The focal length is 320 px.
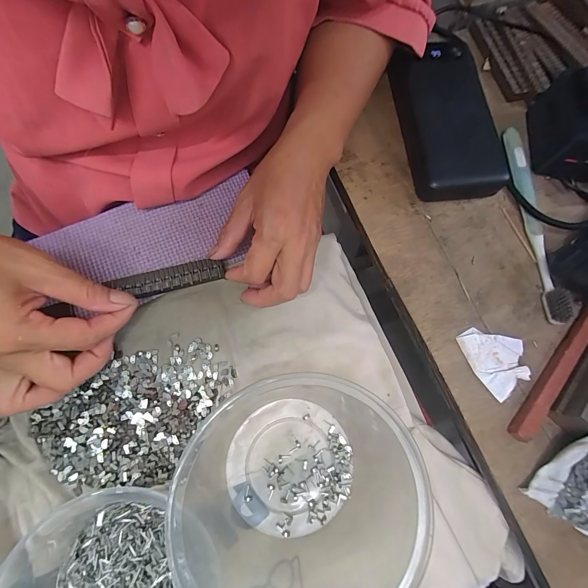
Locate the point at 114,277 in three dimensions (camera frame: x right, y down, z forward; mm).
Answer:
(-154, -14, 276)

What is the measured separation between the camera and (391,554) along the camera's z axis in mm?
219

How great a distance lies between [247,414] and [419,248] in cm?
19.5

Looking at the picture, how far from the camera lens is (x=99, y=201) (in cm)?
29.5

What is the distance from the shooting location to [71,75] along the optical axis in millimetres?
195

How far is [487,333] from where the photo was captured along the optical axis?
0.826 ft

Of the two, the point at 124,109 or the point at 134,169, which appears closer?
the point at 124,109

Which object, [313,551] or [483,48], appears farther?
[483,48]

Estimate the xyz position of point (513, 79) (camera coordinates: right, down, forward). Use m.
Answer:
(0.215, -0.210, 0.315)

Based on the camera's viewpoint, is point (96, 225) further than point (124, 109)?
Yes

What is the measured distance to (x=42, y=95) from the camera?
0.208 m

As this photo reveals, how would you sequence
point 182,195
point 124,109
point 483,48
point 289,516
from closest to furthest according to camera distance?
point 124,109 → point 289,516 → point 182,195 → point 483,48

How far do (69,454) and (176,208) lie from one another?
20.9 centimetres

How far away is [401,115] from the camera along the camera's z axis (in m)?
0.302

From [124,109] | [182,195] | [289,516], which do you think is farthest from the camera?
[182,195]

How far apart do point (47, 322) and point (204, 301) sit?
0.349ft

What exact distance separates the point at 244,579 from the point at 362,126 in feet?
1.239

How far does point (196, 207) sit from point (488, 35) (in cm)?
34.4

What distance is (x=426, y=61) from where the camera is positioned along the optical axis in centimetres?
28.9

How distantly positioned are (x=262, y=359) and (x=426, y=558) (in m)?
0.160

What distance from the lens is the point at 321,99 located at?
246 mm

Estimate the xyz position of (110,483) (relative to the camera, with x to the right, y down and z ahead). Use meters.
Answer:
(-0.129, 0.134, 0.227)

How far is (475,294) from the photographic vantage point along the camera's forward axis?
26.4cm
